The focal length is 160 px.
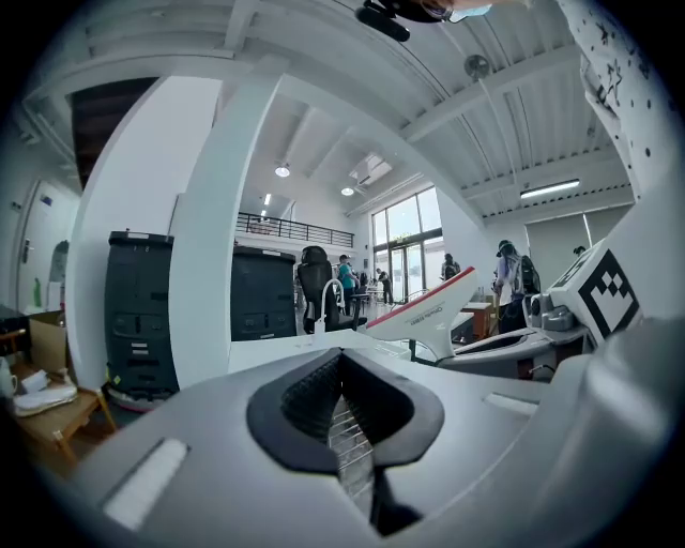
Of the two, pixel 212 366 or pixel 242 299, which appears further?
pixel 242 299

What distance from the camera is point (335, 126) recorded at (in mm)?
4060

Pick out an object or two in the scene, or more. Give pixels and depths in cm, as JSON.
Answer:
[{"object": "squeegee", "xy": [428, 316], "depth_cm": 16.1}]

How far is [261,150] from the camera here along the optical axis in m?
4.888

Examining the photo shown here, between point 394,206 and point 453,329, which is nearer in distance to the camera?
point 453,329

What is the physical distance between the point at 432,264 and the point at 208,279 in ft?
18.911

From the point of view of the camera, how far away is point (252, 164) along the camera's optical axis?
16.399 feet

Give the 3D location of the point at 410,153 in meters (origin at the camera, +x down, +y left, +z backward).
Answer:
(-1.358, -0.802, -1.564)

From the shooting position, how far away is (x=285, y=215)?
6.133 m

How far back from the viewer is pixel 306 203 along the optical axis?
21.394ft

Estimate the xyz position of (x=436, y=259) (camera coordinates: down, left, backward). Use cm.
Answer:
(-34.6, -314.2, -493.0)

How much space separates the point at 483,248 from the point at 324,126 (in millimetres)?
5862

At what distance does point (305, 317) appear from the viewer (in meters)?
1.488

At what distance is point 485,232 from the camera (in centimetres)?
347.5

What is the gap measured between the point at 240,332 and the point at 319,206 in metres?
6.830

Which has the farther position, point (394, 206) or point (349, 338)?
point (394, 206)

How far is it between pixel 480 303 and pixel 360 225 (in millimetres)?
6221

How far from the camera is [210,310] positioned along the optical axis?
46.2 cm
